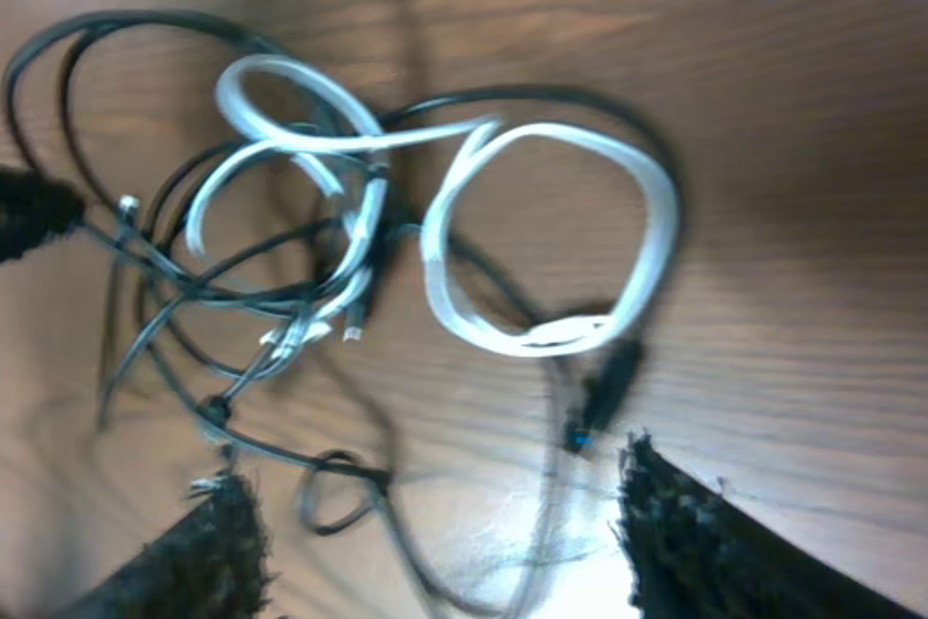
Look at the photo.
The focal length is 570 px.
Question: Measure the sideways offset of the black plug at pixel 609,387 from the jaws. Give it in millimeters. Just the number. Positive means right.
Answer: 67

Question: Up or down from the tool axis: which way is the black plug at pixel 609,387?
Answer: down

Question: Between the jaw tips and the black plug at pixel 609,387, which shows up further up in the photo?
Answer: the black plug at pixel 609,387

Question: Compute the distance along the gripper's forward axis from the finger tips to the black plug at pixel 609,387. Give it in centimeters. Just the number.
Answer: 10.4

